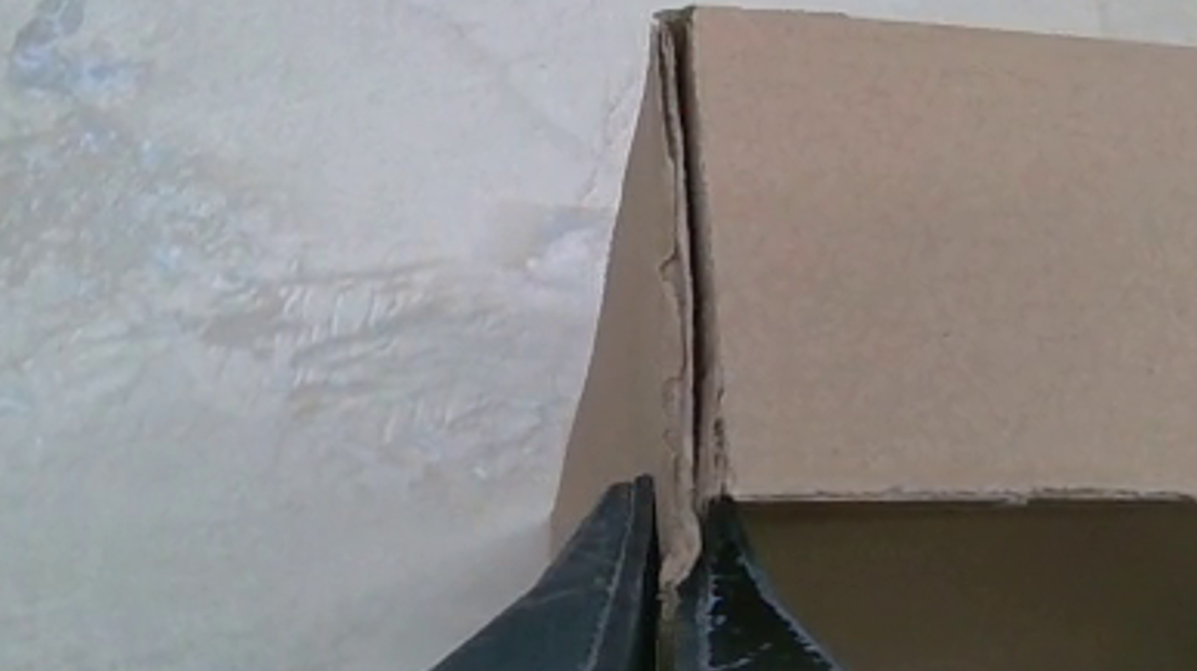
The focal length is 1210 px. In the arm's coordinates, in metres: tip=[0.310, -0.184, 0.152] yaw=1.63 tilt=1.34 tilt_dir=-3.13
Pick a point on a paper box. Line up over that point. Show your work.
Paper box: pixel (1176, 409)
Where the gripper would land: (674, 527)
Gap right in the image ~ 0.044 m
Gap up in the image ~ 0.000 m
Image right, in the arm's axes = (cos(yaw), sin(yaw)) = (cos(1.63), sin(1.63)) = (-0.059, 0.998)
Image up, in the arm's axes = (-sin(yaw), cos(yaw)) = (-0.998, -0.059)
Move = gap right * image right + gap up * image up = 0.044 * (-0.059, 0.998) + 0.000 * (-0.998, -0.059) = (-0.003, 0.044) m
New position = tip + move = (0.310, -0.184) + (-0.003, 0.044) = (0.307, -0.140) m
Distance to move = sqrt((-0.003)**2 + 0.044**2) = 0.044 m
Lined up to begin with (within 0.02 m)? 0.044 >= 0.02, so no
